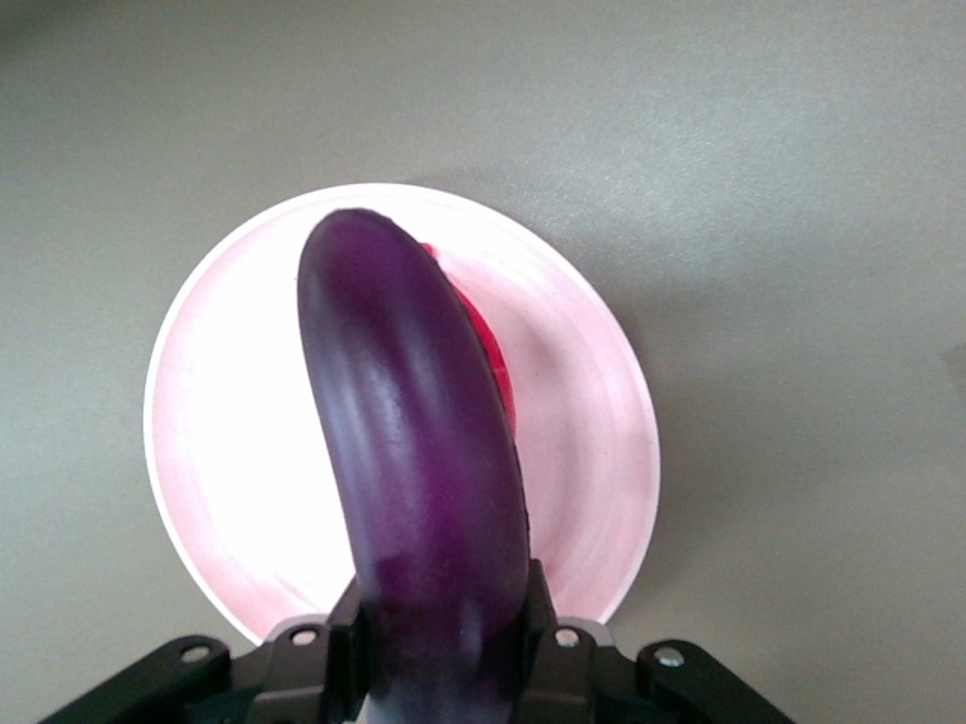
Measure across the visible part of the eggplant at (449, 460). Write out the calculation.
Actual size ≈ 4.0 cm
Opposite edges: (337, 481), (515, 449)
Apparent size = √((515 - 337)² + (481 - 449)²) = 181 px
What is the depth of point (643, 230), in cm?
20.8
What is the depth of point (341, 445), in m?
0.125
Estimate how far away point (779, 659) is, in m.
0.226
